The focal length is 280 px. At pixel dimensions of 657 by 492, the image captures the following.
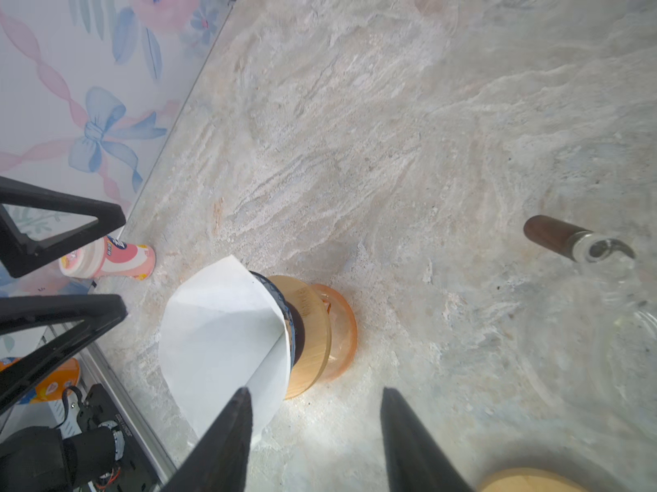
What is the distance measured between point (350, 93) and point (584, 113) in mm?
250

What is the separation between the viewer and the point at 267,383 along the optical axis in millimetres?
162

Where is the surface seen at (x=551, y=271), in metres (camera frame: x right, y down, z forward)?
(0.202, 0.022, 0.262)

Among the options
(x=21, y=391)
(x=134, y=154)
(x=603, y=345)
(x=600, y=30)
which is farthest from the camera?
(x=134, y=154)

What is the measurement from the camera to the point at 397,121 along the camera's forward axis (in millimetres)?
344

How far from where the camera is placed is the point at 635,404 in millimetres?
228

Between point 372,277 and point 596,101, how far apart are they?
0.867 ft

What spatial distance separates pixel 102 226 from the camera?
0.592 ft

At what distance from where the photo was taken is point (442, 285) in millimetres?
292

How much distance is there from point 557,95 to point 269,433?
0.465m

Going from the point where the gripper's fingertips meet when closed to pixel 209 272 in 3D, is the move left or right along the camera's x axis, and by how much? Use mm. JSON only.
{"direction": "left", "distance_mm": 77}

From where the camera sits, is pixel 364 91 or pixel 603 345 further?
pixel 364 91

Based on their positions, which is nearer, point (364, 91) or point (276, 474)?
point (276, 474)

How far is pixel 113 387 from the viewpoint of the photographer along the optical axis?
437mm

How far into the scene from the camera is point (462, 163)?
0.307m

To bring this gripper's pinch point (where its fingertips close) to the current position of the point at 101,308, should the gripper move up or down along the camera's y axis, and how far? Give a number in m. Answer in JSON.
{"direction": "up", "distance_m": 0.023}

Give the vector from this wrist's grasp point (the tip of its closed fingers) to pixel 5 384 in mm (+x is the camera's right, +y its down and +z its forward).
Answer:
(-135, 7, 19)

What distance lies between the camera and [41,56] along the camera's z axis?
0.393 m

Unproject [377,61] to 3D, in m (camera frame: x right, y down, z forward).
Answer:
(0.065, -0.231, 0.370)

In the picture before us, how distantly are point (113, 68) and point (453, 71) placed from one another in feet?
1.809

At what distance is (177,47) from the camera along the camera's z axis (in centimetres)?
53.6

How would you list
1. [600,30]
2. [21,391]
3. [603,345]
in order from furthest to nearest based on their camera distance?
1. [600,30]
2. [603,345]
3. [21,391]

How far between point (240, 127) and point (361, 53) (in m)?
0.210

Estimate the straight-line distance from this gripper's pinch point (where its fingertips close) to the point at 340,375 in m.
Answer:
0.232

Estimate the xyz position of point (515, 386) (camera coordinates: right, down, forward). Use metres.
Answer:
(0.167, 0.118, 0.256)

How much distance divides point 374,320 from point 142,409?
38.4cm

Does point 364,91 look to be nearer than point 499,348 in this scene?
No
